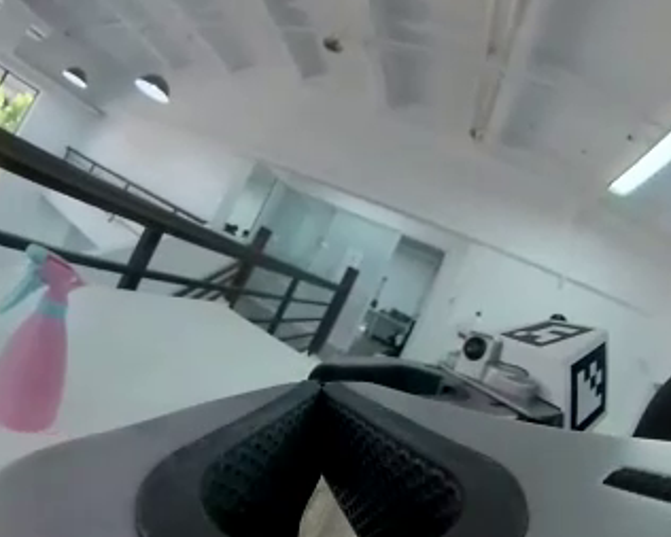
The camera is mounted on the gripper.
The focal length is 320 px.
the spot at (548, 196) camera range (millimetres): 3627
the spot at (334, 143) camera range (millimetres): 4339
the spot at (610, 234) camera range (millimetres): 3376
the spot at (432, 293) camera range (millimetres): 5497
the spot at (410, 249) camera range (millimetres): 5969
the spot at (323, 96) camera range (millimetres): 4461
